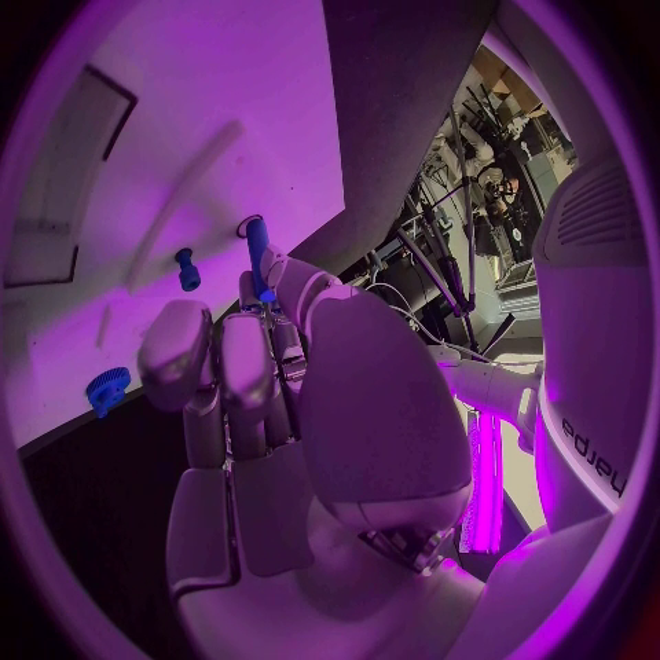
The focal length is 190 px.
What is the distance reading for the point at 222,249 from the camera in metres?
0.13

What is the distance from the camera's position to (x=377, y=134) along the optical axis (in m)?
0.12

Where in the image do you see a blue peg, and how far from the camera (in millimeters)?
(257, 244), 116 millimeters

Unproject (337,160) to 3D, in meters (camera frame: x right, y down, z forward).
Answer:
(0.011, -0.112, 0.129)

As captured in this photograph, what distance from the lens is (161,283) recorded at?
101 millimetres

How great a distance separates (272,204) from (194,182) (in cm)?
6.7

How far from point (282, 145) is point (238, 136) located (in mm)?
30

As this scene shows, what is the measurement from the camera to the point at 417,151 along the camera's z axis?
0.18 m

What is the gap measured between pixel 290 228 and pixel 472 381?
43.0 cm

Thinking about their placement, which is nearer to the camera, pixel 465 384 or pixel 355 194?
pixel 355 194

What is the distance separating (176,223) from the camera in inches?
2.99

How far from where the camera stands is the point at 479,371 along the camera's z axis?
0.32 meters

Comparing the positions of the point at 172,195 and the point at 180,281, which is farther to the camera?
the point at 180,281

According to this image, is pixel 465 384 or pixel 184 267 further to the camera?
pixel 465 384

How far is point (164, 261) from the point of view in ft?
0.29

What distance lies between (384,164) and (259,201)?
15.2 cm

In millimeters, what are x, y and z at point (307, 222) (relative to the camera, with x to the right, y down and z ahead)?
(-19, -93, 188)

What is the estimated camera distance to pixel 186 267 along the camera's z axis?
95 mm
